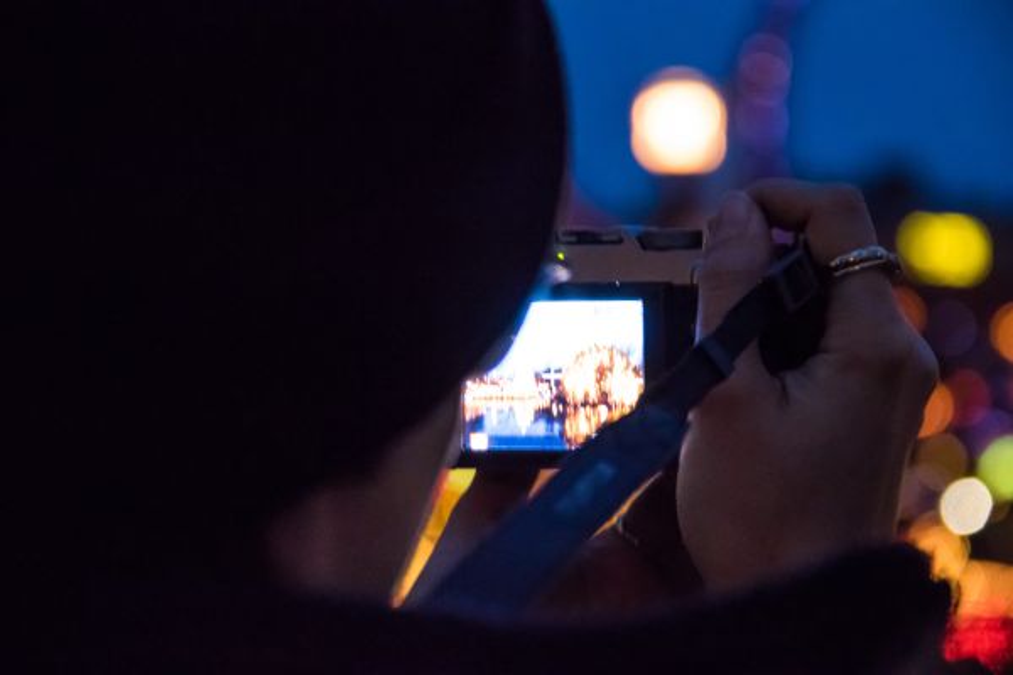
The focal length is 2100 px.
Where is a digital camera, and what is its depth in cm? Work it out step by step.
Position in the image: (583, 345)
Endpoints: (476, 464), (686, 230)
Apparent span = √((686 − 476)² + (464 − 230)²) = 314 px
True span ≈ 10.5 cm
Distance = focal length × true span ÷ apparent span = 2100 × 10.5 ÷ 314 = 70.2 cm
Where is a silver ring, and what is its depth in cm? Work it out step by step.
Position in the image: (865, 262)
Endpoints: (828, 265), (899, 260)
Apparent span = √((899 − 828)² + (265 − 260)²) = 71 px
True span ≈ 1.9 cm
Distance = focal length × true span ÷ apparent span = 2100 × 1.9 ÷ 71 = 56.2 cm
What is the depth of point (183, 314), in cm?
39.0
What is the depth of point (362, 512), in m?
0.419
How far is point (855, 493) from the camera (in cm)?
54.0
